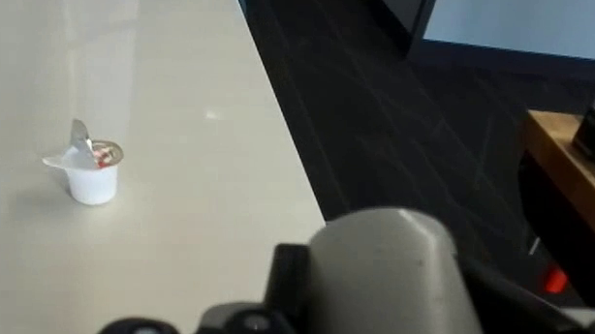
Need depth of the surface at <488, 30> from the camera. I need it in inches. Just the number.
110.4
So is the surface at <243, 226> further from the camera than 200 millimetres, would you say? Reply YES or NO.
YES
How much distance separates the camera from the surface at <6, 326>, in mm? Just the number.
328
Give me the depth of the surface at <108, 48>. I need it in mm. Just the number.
602
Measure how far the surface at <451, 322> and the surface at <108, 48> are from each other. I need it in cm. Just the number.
51.6
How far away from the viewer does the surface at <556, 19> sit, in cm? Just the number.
282.6
